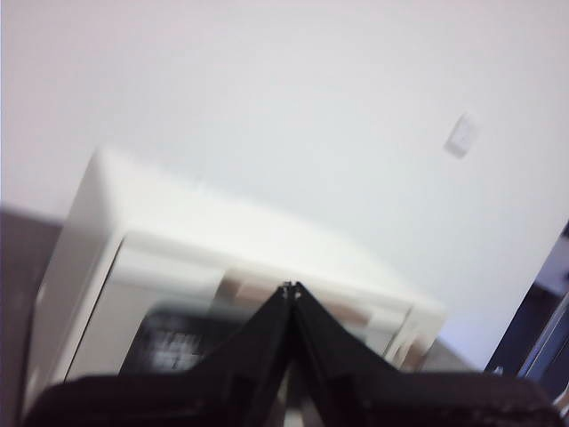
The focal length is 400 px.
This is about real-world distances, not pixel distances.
How far does the point at (537, 258) sit from the point at (103, 15)?
Answer:
160.4 cm
Of the point at (447, 329) and the point at (509, 394), which sits deeper in the scene?
Answer:
the point at (447, 329)
What's the depth to the point at (103, 15)?
Answer:
60.8 cm
How far is the point at (537, 258) from where the picture was taken?
Answer:
154.4 cm
What is the distance between the camera and the point at (375, 334)?
Answer:
39.9 cm
